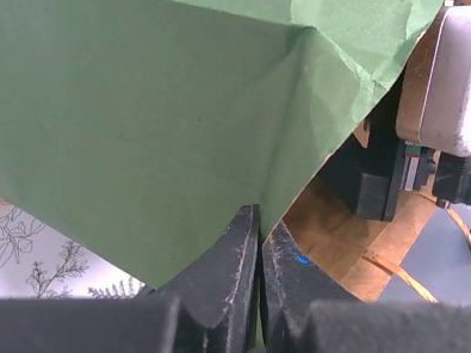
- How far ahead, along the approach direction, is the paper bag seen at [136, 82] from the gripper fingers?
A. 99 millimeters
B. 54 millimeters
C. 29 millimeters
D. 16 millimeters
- C. 29 millimeters
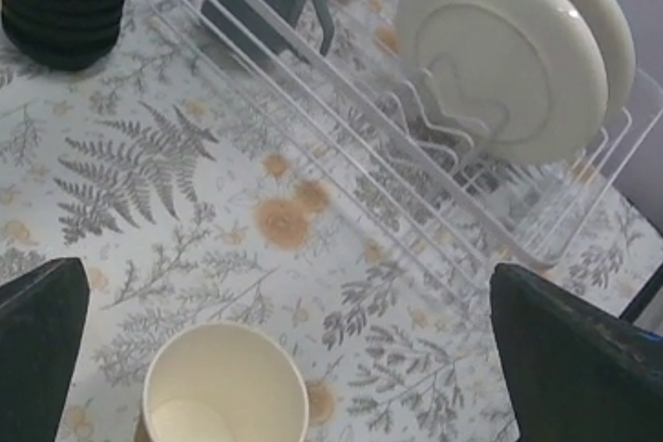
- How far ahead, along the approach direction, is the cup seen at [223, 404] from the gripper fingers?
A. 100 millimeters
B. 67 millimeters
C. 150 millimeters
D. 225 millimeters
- A. 100 millimeters
